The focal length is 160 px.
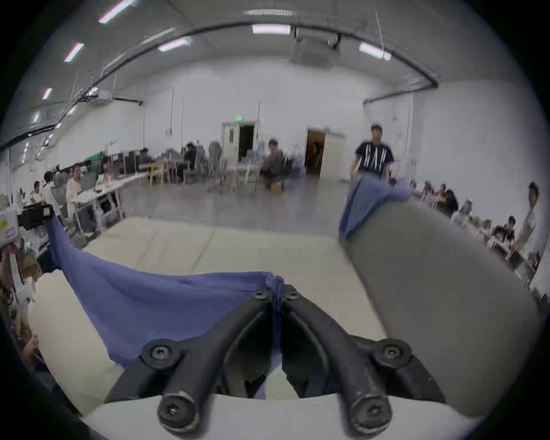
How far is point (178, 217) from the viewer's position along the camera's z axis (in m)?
2.62

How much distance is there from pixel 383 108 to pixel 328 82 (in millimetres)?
2783

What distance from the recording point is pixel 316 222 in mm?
2960

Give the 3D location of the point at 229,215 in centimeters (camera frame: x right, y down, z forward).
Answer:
(-83.1, -9.0, 287.0)

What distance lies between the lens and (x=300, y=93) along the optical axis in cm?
521.5

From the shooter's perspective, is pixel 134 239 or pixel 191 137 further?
pixel 191 137

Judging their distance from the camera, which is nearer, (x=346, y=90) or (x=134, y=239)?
(x=134, y=239)

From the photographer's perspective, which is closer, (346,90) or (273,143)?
(273,143)

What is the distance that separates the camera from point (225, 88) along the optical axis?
16.662ft

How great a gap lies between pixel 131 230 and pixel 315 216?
2.94 m

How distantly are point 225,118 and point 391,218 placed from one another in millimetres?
7070

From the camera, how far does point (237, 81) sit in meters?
4.96

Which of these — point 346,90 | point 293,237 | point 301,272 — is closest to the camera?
point 301,272

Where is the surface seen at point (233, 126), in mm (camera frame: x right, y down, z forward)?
(-1688, -3837, 5859)

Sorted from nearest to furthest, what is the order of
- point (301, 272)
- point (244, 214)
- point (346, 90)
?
point (301, 272)
point (244, 214)
point (346, 90)

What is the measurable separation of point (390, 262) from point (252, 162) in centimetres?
343.6

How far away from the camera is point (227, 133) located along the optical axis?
5.96m

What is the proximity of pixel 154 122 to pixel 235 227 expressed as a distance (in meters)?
7.60

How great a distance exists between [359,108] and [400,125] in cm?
201.4

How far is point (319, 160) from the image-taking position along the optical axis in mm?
6447

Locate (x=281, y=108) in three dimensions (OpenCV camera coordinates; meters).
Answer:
(0.256, -4.460, 5.523)

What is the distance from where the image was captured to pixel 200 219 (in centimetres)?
265.0

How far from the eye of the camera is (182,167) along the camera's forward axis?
4243mm
